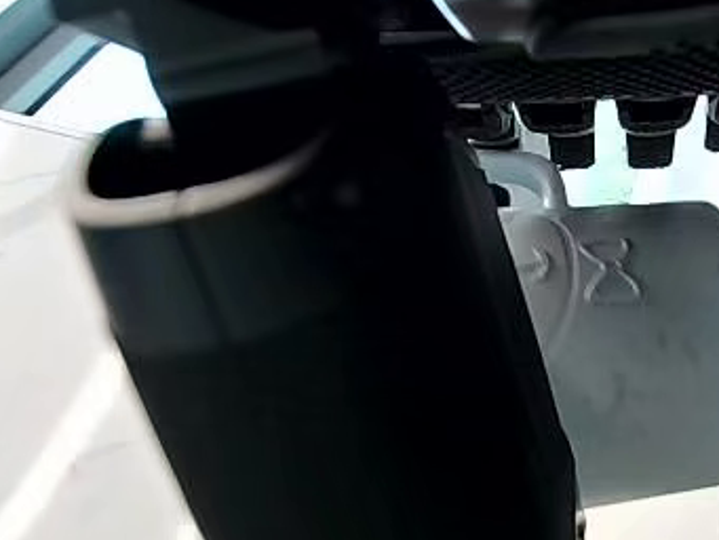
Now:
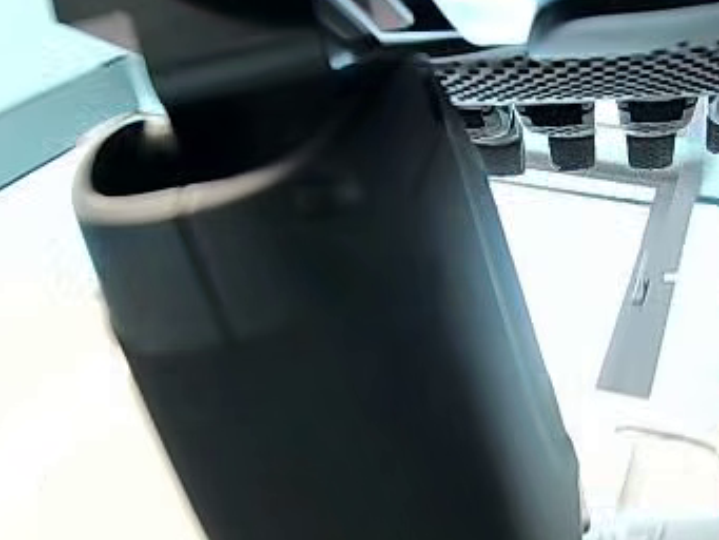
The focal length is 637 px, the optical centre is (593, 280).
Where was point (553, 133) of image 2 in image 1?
on the gripper
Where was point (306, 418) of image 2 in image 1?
on the gripper
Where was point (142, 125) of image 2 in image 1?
on the gripper
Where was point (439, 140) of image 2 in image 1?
on the gripper
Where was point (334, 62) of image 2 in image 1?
on the gripper
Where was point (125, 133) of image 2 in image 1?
on the gripper
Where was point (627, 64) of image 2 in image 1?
on the gripper
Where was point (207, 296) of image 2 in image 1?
on the gripper
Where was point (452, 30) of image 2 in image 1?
on the gripper
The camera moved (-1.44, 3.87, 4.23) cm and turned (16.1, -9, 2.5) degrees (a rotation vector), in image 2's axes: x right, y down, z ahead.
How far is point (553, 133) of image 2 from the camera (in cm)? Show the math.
Match in image 1: it moves with the camera, so can't triangulate
Estimated depth: about 14.2 cm
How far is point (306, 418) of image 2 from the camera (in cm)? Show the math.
Match in image 1: it moves with the camera, so can't triangulate
Estimated depth: about 5.0 cm
